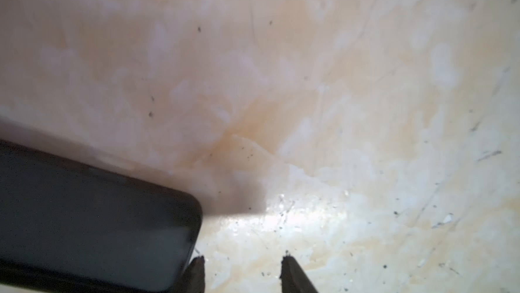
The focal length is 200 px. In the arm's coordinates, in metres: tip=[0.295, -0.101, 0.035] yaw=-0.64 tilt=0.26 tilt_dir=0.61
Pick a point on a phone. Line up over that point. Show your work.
Phone: pixel (68, 228)
Going straight down, the gripper lands at: (236, 232)
Offset right in the picture ≈ -0.095 m
Offset up in the picture ≈ 0.009 m
Picture right, in the arm's axes = (cos(yaw), sin(yaw)) = (cos(-0.64), sin(-0.64)) = (0.802, -0.597)
Picture up, in the arm's axes = (-sin(yaw), cos(yaw)) = (0.597, 0.802)
Move = offset right × picture right + offset up × picture up = -0.095 × (0.802, -0.597) + 0.009 × (0.597, 0.802) = (-0.071, 0.064) m
Goal = tip + move = (0.295, -0.101) + (-0.071, 0.064) = (0.224, -0.037) m
Distance to move = √((-0.071)² + 0.064²) = 0.096 m
Already lined up (within 0.02 m)? 0.096 ≥ 0.02, so no
